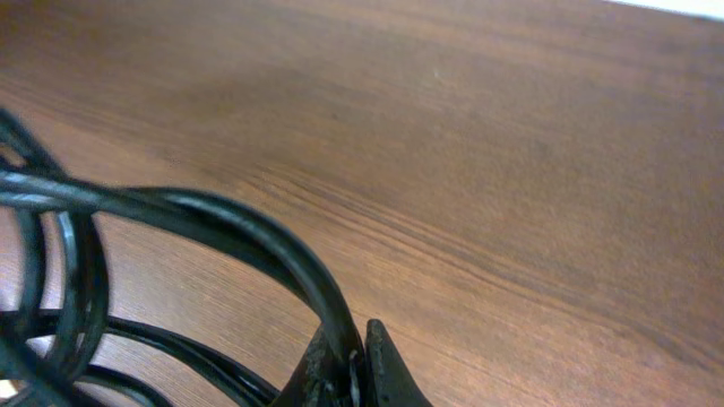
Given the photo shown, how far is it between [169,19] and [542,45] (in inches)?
20.20

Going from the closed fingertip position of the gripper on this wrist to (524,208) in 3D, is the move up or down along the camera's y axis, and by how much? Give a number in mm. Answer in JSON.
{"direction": "up", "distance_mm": 29}

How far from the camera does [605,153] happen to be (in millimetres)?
375

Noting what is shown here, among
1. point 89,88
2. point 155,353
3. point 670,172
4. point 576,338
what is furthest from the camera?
point 89,88

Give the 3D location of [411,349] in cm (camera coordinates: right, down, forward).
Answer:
(4.4, 12.3, 30.7)

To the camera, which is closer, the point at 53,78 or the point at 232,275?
the point at 232,275

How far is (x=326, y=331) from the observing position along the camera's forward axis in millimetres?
81

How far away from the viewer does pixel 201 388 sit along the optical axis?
1.006 feet

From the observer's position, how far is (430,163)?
386mm

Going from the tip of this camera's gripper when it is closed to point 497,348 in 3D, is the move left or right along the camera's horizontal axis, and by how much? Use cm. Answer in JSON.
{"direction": "right", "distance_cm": 11.4}

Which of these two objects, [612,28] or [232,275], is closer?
[232,275]

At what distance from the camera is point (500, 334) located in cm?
30.7

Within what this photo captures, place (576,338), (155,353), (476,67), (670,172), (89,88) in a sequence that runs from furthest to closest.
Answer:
(89,88) → (476,67) → (670,172) → (155,353) → (576,338)

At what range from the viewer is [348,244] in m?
0.353

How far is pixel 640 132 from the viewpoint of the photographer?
383 millimetres

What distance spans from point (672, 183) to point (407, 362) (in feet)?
1.014

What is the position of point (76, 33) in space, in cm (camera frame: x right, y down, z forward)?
(-41.4, -24.9, 53.2)

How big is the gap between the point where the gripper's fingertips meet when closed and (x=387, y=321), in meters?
0.235

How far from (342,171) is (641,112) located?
0.330 meters

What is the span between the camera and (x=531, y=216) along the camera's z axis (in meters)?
0.351

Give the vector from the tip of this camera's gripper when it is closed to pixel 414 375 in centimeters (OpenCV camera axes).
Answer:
(4.6, 10.6, 20.3)

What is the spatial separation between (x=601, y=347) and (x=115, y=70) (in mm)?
632

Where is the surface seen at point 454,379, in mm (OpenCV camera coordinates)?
(77, 142, 295)

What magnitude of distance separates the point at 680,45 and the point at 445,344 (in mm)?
450

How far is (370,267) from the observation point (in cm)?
34.1

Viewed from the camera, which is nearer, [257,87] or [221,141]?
[221,141]

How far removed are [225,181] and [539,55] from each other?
396 mm
